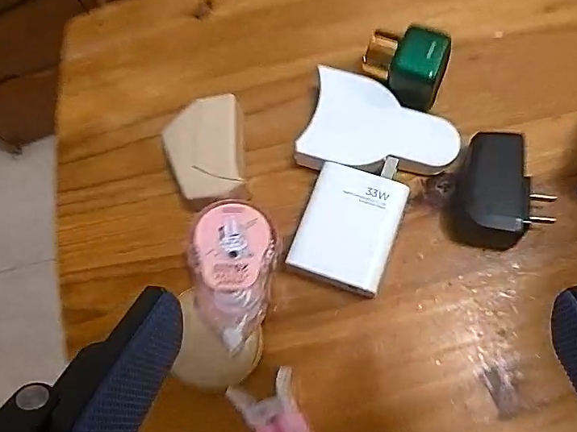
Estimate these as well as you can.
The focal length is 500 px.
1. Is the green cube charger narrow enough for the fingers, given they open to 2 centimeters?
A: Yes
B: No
B: No
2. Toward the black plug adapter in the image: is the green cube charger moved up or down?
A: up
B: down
B: down
